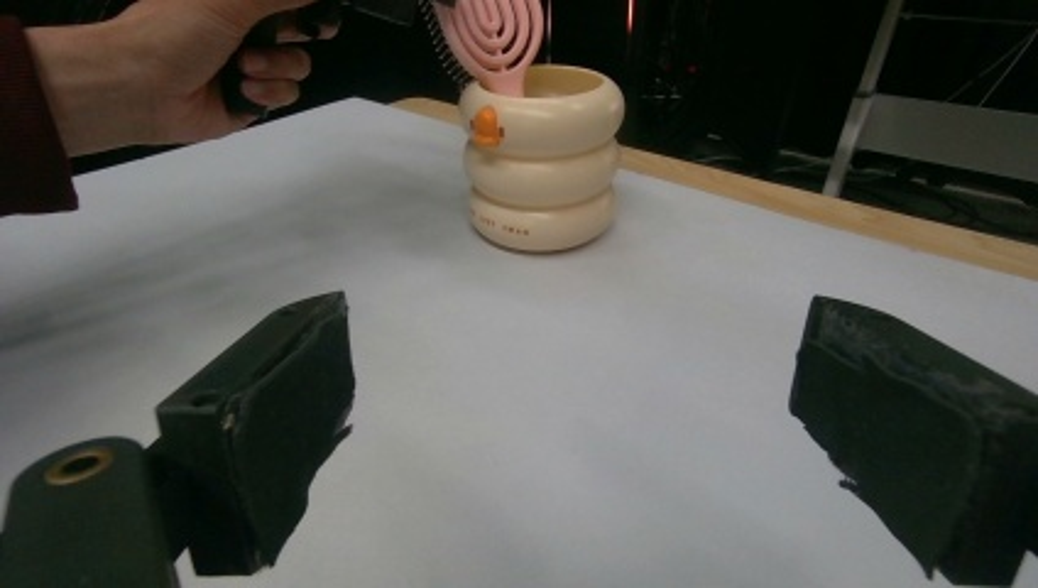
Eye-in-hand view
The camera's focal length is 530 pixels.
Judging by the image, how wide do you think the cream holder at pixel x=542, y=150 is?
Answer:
9.5 centimeters, roughly.
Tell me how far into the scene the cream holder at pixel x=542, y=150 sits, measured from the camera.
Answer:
Its depth is about 30.2 centimeters.
